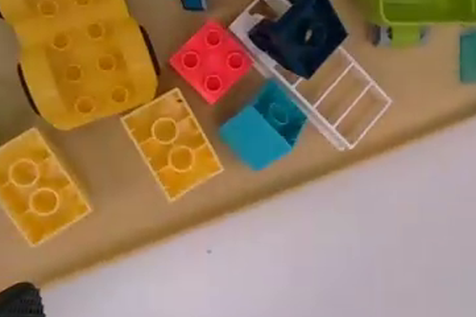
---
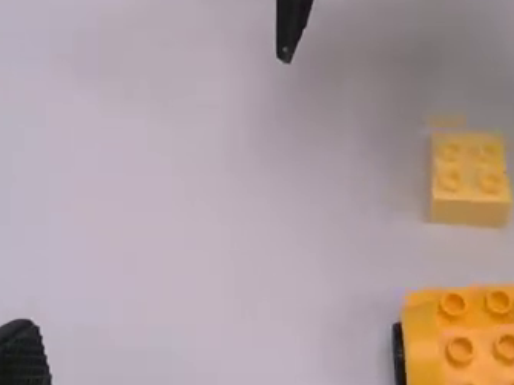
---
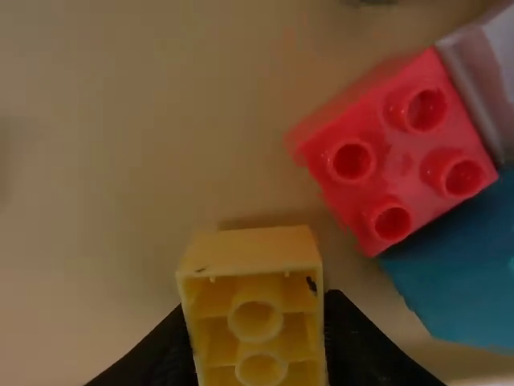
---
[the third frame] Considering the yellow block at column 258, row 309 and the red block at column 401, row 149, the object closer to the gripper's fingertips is the yellow block.
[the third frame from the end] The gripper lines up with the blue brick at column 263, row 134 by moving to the left.
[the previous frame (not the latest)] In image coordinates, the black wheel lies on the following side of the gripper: right.
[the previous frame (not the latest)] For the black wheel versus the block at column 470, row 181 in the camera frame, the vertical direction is down.
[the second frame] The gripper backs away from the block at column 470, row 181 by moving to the left.
